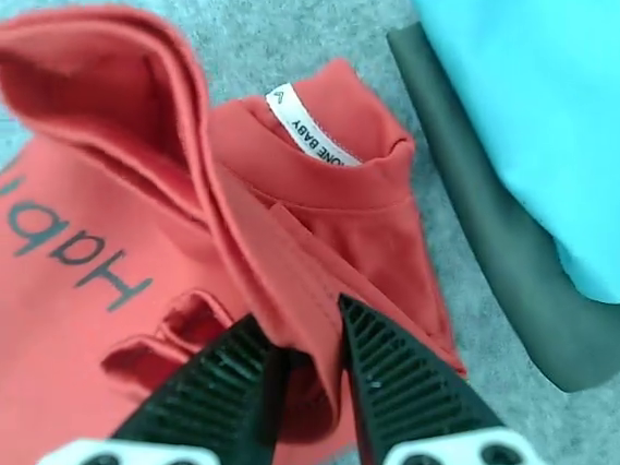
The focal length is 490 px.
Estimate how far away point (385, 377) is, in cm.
9.6
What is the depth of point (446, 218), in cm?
20.9
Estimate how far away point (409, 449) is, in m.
0.07
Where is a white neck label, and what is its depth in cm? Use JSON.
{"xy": [311, 128], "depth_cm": 17.4}
